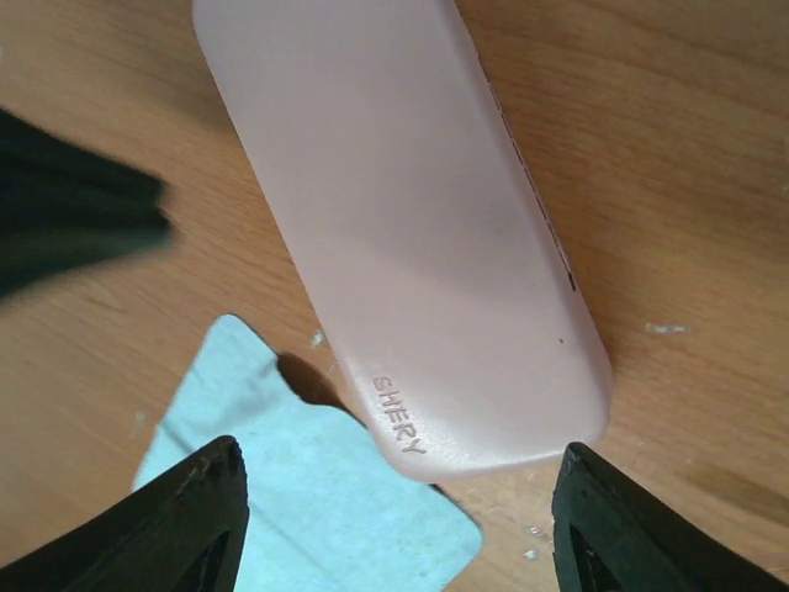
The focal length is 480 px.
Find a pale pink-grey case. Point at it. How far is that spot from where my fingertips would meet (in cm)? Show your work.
Where the fingertips would meet: at (401, 458), depth ≈ 9.6 cm
Pale pink-grey case: at (367, 117), depth ≈ 12.3 cm
Ahead = object depth - fingertip depth = 12.3 - 9.6 = 2.7 cm
Right of the fingertips ≈ -0.8 cm
Down from the fingertips ≈ -7.7 cm
Distance = sqrt(ahead^2 + right^2 + down^2) = sqrt(2.7^2 + (-0.8)^2 + (-7.7)^2) = 8.2 cm
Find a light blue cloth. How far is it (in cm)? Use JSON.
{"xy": [338, 524], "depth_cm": 19.8}
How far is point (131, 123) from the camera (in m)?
0.20
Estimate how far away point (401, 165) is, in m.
0.12
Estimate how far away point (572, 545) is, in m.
0.09
